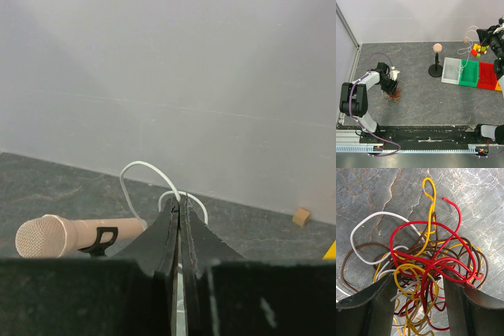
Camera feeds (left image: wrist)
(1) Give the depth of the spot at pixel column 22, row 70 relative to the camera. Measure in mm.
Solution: Approximately 688mm.
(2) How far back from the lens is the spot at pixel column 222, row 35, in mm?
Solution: Estimated at 457mm.
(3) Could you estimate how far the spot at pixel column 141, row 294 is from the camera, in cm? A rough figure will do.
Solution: Around 4cm.
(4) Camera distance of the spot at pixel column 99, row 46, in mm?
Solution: It's about 560mm away.
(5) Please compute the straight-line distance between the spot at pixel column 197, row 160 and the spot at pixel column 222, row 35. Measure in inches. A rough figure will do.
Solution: Straight line: 11in.
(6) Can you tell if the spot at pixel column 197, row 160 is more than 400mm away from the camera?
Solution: yep
